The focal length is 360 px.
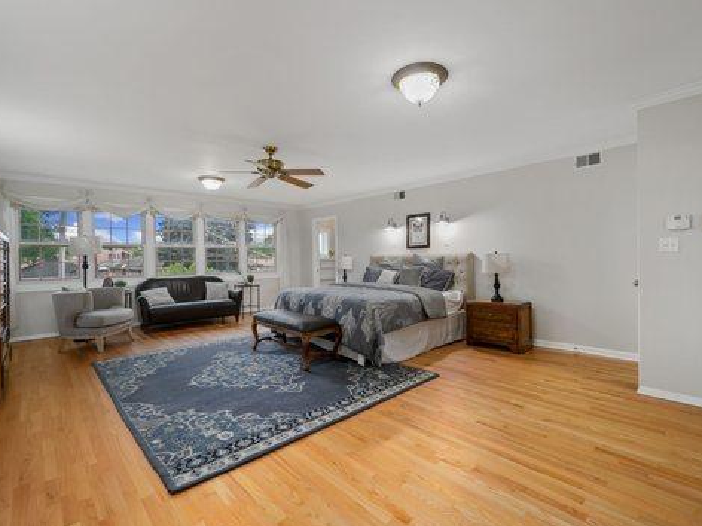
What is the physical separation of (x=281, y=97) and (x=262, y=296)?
5.67m

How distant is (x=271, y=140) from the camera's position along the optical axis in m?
3.72

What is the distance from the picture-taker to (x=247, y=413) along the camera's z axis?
2.70m

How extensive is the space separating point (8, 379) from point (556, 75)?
210 inches

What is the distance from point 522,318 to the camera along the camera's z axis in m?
4.25

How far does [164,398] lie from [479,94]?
11.5 feet

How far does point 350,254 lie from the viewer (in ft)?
23.4

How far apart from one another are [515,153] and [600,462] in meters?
3.48

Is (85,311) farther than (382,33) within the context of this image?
Yes

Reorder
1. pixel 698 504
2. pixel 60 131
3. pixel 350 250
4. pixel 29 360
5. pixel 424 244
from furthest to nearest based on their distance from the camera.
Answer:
pixel 350 250
pixel 424 244
pixel 29 360
pixel 60 131
pixel 698 504

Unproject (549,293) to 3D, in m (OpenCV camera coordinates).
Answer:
(2.49, 0.37, 4.44)

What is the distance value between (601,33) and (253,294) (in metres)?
7.01

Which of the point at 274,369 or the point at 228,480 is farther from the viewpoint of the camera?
the point at 274,369

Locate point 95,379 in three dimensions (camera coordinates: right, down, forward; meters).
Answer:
(-2.42, 1.11, 3.50)

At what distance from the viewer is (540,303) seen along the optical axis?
4.52 metres

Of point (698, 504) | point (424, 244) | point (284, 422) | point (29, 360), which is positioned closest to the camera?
point (698, 504)

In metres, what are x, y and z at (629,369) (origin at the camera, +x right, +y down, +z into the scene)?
(2.78, 1.05, 3.54)

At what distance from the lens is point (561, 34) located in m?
2.00

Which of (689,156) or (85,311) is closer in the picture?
(689,156)

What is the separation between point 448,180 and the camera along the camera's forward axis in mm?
5481

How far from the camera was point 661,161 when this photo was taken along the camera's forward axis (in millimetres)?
2781

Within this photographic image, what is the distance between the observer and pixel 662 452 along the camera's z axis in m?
2.09

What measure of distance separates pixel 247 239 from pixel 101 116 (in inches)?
181
